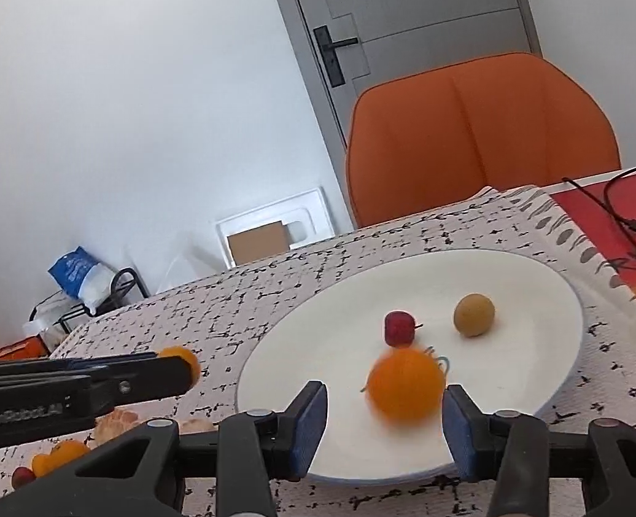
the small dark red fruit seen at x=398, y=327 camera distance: 0.285 m
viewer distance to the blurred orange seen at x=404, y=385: 0.223 m
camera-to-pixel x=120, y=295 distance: 1.833 m
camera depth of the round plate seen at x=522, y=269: 0.272 m
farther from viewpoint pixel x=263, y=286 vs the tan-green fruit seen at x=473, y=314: pixel x=263, y=286
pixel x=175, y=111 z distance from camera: 1.685 m
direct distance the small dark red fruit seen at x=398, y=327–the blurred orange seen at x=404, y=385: 0.066 m
